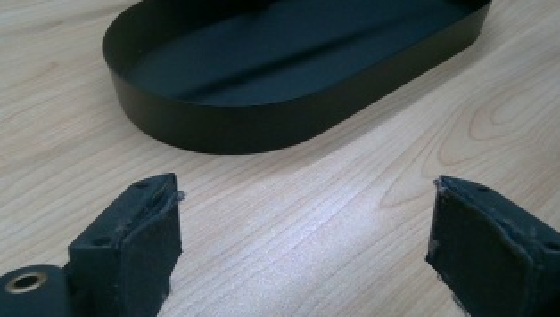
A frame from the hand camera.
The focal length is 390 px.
- What's the depth of the black oval metal tray @ (186,113) in this frame?
A) 18.4 centimeters
B) 12.1 centimeters
C) 7.9 centimeters
- A
- The spot at (350,300) or the spot at (189,9): which one is farther away from the camera?
A) the spot at (189,9)
B) the spot at (350,300)
- A
- From this vantage point, how far off is the spot at (332,43)?
A) 16.9 centimeters
B) 10.2 centimeters
C) 6.1 centimeters
D) 28.2 centimeters
- D
- Measured from the camera, is the spot at (530,20) farther than the spot at (40,285)?
A) Yes
B) No
- A
- What is the distance between the camera and the spot at (255,203)?
A) 10.1 centimeters
B) 17.6 centimeters
- B
- The spot at (104,2) closer than 10 centimeters to the lens?
A) Yes
B) No
- B
